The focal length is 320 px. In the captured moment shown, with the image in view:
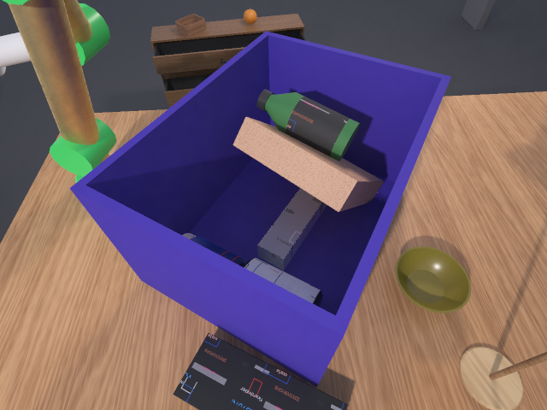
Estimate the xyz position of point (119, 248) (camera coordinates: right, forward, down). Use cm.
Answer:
(-20.1, 42.1, 5.7)

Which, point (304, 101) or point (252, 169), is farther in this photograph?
point (252, 169)

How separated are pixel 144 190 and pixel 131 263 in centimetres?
10.9

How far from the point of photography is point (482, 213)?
0.575 m

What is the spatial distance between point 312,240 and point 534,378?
0.340m

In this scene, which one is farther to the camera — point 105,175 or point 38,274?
point 38,274

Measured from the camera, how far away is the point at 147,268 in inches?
16.49

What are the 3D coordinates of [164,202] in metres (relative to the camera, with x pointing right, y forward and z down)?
(-0.156, 0.463, -0.003)

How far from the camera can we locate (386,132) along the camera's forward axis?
553 mm

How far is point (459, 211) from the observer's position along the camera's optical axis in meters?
0.579

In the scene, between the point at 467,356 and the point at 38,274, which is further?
the point at 38,274

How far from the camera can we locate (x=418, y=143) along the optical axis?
0.367 metres

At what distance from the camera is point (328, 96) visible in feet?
1.840

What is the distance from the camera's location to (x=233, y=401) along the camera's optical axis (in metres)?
0.379

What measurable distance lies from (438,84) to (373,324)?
1.155 ft

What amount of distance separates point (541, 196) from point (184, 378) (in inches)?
26.71

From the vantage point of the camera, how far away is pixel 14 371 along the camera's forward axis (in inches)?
16.82
